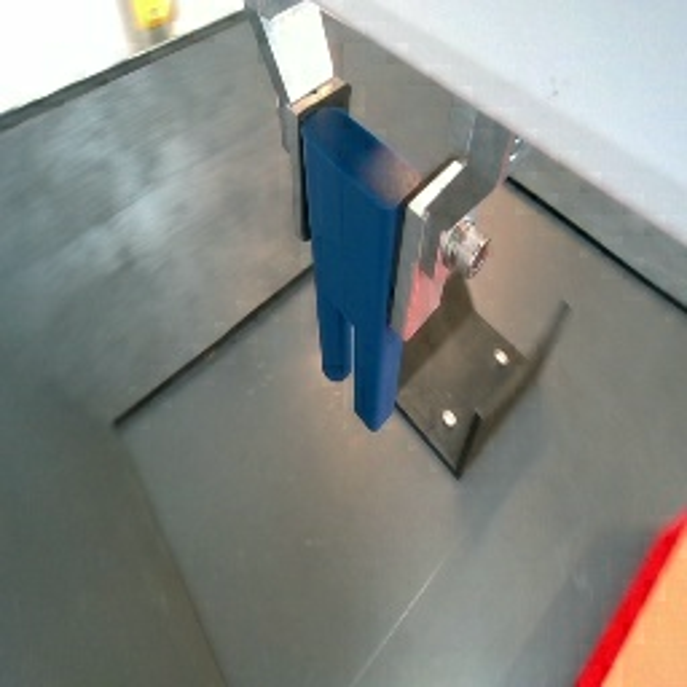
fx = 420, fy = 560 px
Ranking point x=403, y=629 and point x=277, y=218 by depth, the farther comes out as point x=277, y=218.
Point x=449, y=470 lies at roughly 35.3 cm from the camera.
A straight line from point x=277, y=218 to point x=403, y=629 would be 30.9 cm long.
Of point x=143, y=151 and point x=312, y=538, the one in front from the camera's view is point x=312, y=538.
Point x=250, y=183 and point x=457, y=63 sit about 37.8 cm from each other.
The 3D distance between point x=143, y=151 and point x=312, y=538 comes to 29.8 cm.
